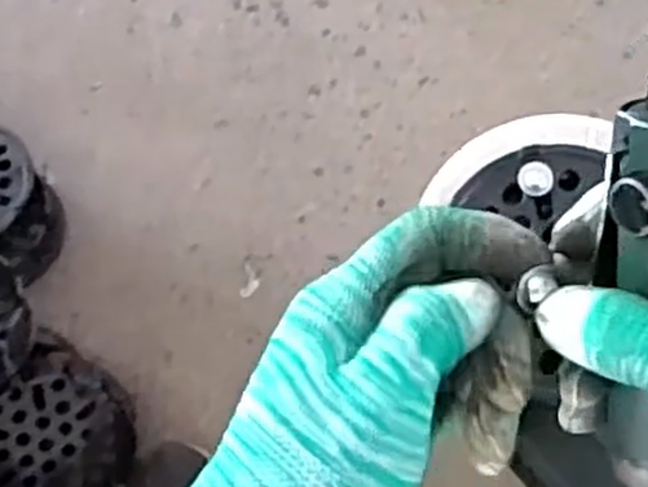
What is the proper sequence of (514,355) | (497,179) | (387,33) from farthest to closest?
1. (387,33)
2. (497,179)
3. (514,355)

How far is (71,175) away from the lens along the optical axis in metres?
0.872

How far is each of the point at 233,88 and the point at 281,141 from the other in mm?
69

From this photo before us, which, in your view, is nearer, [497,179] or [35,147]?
[497,179]

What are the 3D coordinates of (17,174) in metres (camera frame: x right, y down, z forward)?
(-0.251, -0.060, 0.823)

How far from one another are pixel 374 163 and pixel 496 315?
52.4cm

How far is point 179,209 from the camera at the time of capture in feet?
2.781

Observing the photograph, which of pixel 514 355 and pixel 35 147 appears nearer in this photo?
pixel 514 355

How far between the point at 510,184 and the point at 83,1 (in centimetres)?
55.0

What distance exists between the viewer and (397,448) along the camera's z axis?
27.3 centimetres

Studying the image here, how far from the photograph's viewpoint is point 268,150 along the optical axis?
0.847 m

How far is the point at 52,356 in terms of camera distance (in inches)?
31.82

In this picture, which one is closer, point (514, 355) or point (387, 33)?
point (514, 355)

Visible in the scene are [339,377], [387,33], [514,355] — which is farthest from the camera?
[387,33]

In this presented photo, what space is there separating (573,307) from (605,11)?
22.57 inches

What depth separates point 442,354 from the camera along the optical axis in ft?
0.927

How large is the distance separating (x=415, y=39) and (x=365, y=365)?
0.597 metres

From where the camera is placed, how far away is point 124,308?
821 millimetres

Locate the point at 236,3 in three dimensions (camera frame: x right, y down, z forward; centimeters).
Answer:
(-7.9, -22.4, 87.0)

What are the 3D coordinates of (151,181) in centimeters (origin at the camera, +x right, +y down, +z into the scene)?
(-14.9, -5.6, 85.6)

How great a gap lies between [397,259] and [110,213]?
594mm

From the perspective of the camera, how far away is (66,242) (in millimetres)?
865

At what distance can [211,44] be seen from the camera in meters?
0.874
